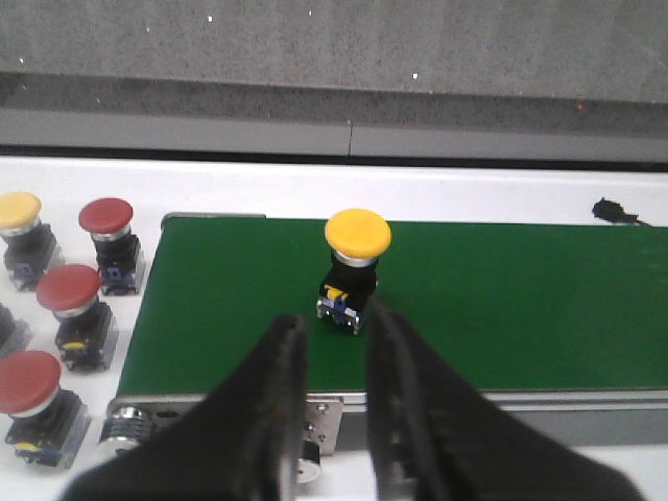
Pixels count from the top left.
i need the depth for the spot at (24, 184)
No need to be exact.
Approximately 20 in.
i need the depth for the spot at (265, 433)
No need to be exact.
Approximately 3 in.
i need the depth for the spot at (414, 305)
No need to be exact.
Approximately 14 in.
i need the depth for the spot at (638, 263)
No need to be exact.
Approximately 16 in.
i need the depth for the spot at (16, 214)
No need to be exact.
Approximately 15 in.
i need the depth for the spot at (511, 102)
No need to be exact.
Approximately 21 in.
